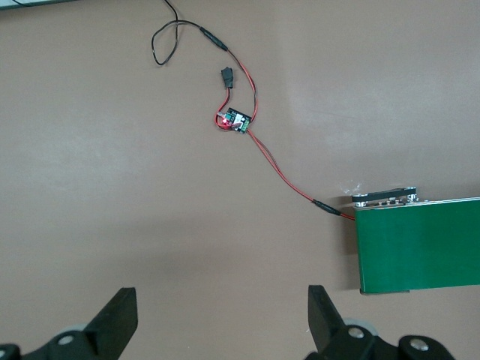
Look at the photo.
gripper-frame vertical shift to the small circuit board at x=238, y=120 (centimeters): up: 15
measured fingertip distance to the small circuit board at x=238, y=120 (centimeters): 44
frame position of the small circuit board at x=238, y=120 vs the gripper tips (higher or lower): higher
